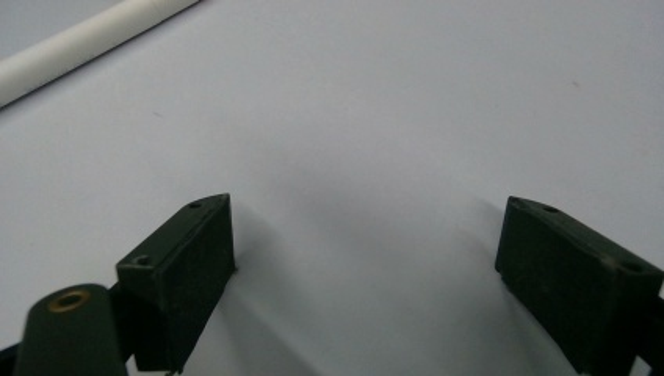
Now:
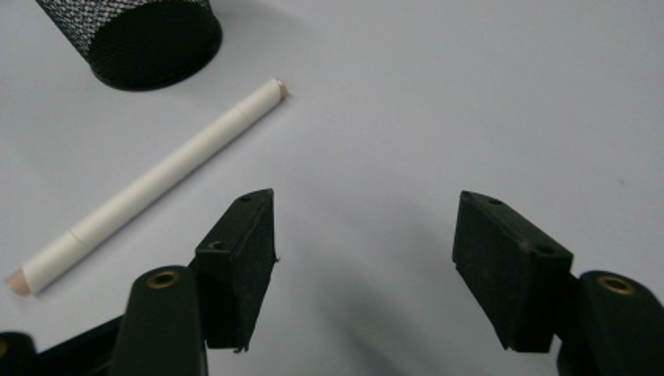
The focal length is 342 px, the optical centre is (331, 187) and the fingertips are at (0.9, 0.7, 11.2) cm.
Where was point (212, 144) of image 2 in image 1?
[110, 34]
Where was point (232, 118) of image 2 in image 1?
[138, 7]
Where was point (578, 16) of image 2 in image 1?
out of view
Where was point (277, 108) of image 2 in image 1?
[198, 5]
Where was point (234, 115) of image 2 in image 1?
[141, 4]
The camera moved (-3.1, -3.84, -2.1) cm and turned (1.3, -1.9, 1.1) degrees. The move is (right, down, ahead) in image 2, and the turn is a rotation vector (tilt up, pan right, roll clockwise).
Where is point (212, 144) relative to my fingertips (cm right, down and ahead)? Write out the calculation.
Match in image 1: (110, 34)
Lens distortion: small
Corrected for the turn = (110, 34) rotated by (-1.3, 1.9, -1.1) degrees = (125, 50)
Disparity in y = 50 - 144 = -94 px
Pixels from centre = 50 - 187 = -137 px
Depth = (focal length × move down - pixels from centre × move ahead) / disparity = (342 × (-3.84) - (-137) × (-2.1)) / (-94) = (-1313.28 - 287.7) / (-94) = -1600.98 / (-94) = 17.0 cm
Right of the camera = (x - centre x) × depth / focal length = (212 - 331) × 17.0 / 342 = -5.9 cm
Down from the camera = (y - centre y) × depth / focal length = (144 - 187) × 17.0 / 342 = -2.1 cm
Offset = (right, down, depth) - fingertips = (-5.9, -2.1, 17.0) - (0.9, 0.7, 11.2) = (-6.8, -2.8, 5.8) cm
Between the fingers? no
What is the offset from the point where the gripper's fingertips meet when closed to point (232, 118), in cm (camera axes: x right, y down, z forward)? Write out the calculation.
Match in image 1: (138, 7)
Lens distortion: small
Corrected for the turn = (138, 7) rotated by (-1.3, 1.9, -1.1) degrees = (152, 23)
Disparity in y = 23 - 118 = -95 px
Pixels from centre = 23 - 187 = -164 px
Depth = (focal length × move down - pixels from centre × move ahead) / disparity = (342 × (-3.84) - (-164) × (-2.1)) / (-95) = (-1313.28 - 344.4) / (-95) = -1657.68 / (-95) = 17.4 cm
Right of the camera = (x - centre x) × depth / focal length = (232 - 331) × 17.4 / 342 = -5.0 cm
Down from the camera = (y - centre y) × depth / focal length = (118 - 187) × 17.4 / 342 = -3.5 cm
Offset = (right, down, depth) - fingertips = (-5.0, -3.5, 17.4) - (0.9, 0.7, 11.2) = (-5.9, -4.2, 6.2) cm
Between the fingers? no
